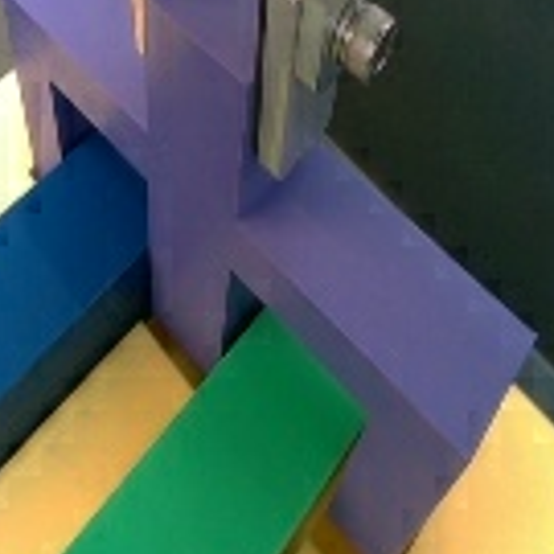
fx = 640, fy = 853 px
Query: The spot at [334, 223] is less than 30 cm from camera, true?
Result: Yes
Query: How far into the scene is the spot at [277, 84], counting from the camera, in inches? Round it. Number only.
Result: 5
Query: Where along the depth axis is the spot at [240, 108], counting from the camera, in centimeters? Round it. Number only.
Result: 13
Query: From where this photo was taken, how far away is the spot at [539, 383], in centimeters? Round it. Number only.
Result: 29
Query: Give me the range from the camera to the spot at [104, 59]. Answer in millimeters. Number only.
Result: 169
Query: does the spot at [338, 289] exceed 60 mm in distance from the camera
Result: Yes
